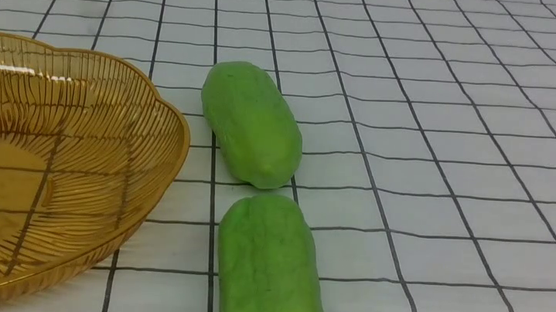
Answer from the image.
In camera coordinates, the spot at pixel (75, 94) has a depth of 450 mm.
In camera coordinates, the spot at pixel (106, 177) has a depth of 400 mm.
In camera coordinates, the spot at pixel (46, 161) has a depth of 411 mm.
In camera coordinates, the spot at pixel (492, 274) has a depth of 377 mm.
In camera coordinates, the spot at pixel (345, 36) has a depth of 637 mm.
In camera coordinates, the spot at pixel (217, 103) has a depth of 449 mm.
